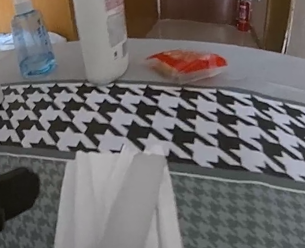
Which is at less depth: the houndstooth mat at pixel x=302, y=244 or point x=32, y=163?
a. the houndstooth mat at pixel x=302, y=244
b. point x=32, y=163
a
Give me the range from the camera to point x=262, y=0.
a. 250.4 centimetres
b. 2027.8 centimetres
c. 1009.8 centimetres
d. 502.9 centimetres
a
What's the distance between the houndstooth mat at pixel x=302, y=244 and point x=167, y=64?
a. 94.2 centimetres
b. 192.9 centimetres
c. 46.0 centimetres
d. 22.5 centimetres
d
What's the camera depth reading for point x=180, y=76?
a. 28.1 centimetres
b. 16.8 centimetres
a
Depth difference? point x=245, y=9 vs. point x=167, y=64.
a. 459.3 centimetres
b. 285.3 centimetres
b
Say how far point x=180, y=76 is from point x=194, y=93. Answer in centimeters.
2.4 centimetres
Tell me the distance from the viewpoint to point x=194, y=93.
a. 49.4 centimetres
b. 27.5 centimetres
b
